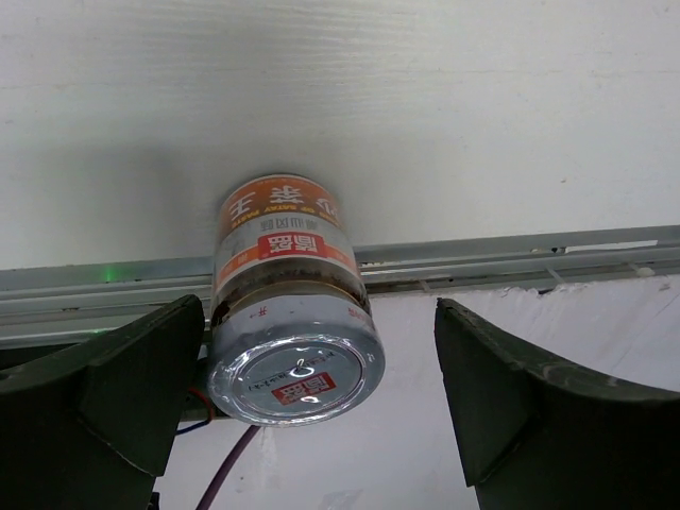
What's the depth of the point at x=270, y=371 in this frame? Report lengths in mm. 134 mm
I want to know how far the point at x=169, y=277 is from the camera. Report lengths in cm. 22.6 cm
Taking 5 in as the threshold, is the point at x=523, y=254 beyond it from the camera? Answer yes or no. yes
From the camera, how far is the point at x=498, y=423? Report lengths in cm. 9.2 cm
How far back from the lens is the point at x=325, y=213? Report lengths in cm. 17.8 cm
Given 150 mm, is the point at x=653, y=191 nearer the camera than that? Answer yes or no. no
